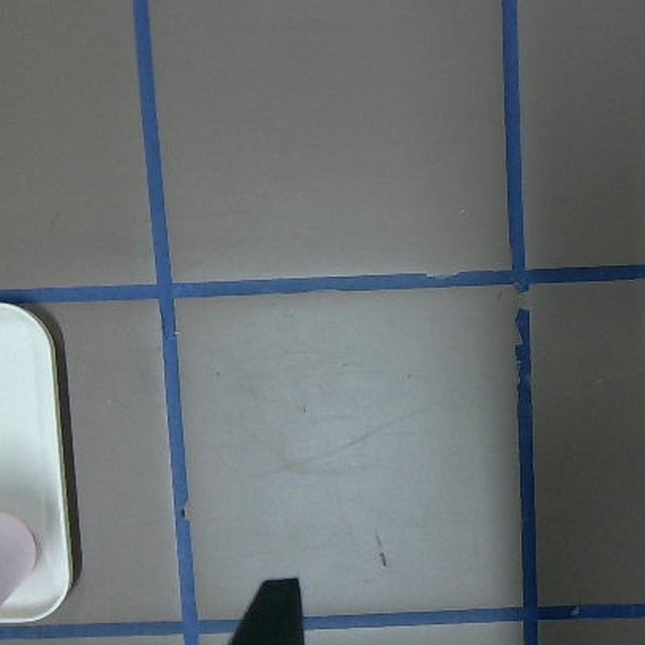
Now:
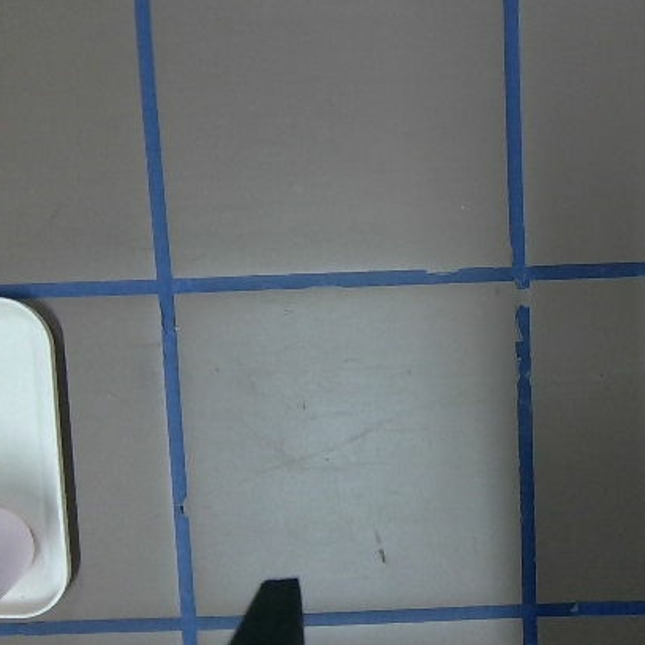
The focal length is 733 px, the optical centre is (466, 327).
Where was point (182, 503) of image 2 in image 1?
[183, 507]
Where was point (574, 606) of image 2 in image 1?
[575, 609]
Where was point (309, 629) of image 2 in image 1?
[309, 633]
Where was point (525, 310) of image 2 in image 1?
[525, 313]
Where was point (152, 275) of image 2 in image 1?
[152, 280]
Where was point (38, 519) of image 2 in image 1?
[40, 523]
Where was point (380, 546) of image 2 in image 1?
[381, 549]
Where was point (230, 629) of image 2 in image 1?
[230, 632]
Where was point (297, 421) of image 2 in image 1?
[298, 425]
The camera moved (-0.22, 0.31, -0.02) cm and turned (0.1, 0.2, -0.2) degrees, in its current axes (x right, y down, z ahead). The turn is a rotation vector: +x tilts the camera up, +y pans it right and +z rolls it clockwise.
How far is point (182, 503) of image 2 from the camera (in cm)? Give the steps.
In image 1: (183, 507)
Lens distortion: small
Corrected for the turn = (183, 507) rotated by (-0.1, -0.2, 0.2) degrees = (179, 508)
Disparity in y = 508 − 503 = 5 px, too small to triangulate
Depth by eye ≈ 51.3 cm
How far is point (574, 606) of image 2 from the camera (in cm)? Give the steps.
In image 1: (575, 609)
Lens distortion: small
Corrected for the turn = (575, 609) rotated by (-0.1, -0.2, 0.2) degrees = (571, 611)
Disparity in y = 611 − 606 = 5 px, too small to triangulate
Depth by eye ≈ 52.3 cm
